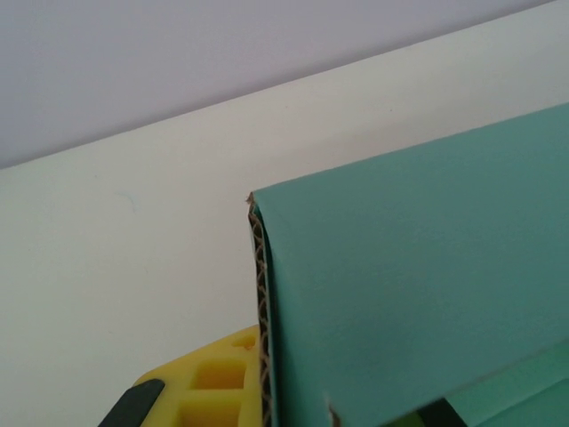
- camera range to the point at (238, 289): 0.341 metres
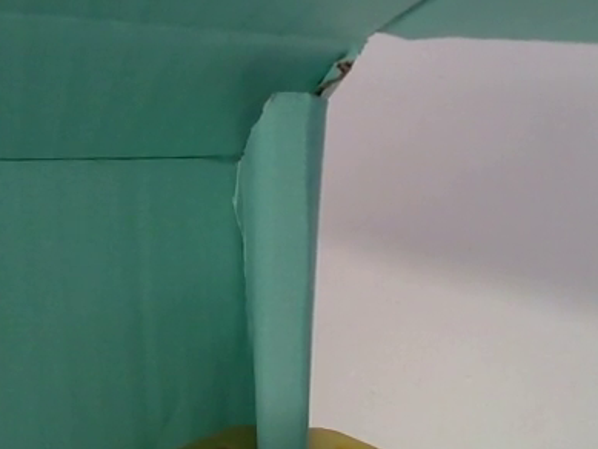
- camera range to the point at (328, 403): 0.328 metres
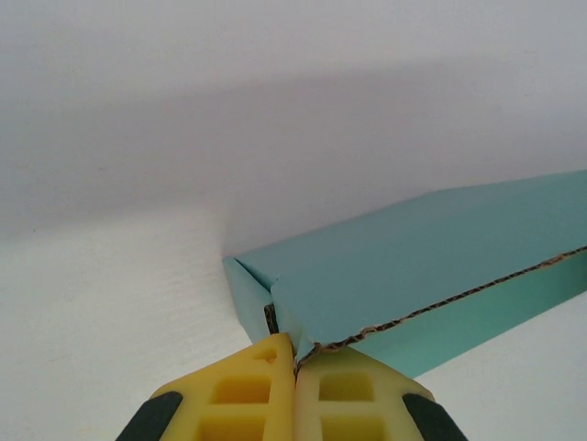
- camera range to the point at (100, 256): 0.184 metres
